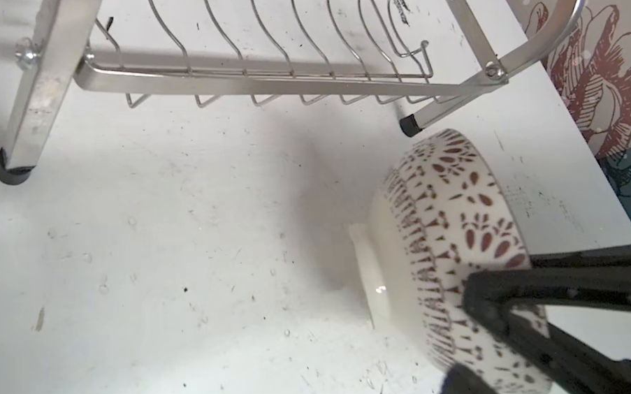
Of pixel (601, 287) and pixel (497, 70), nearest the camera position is pixel (601, 287).
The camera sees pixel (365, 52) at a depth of 410 mm.
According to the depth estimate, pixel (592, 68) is 729 mm from the camera.
